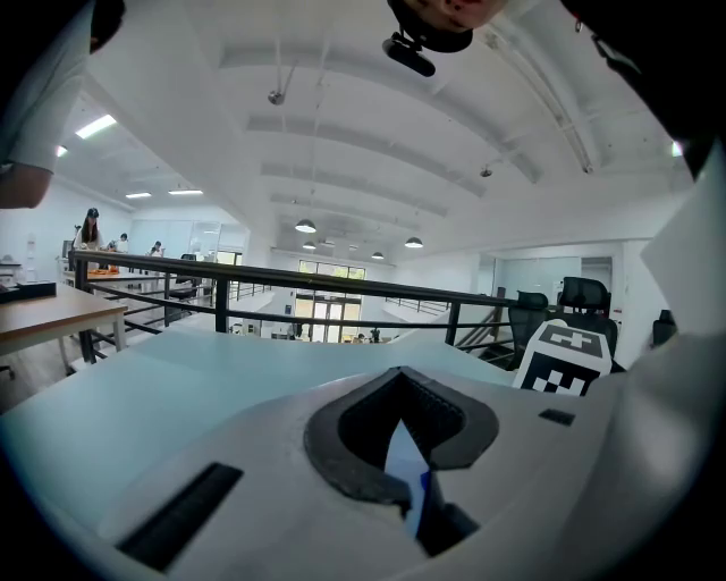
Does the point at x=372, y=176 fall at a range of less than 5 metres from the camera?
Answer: yep
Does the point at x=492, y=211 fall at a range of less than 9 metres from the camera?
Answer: yep
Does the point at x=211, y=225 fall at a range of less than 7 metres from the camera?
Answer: yep
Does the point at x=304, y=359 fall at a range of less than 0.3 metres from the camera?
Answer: nope
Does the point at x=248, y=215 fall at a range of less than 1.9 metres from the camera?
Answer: nope
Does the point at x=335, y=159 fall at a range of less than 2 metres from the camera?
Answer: nope
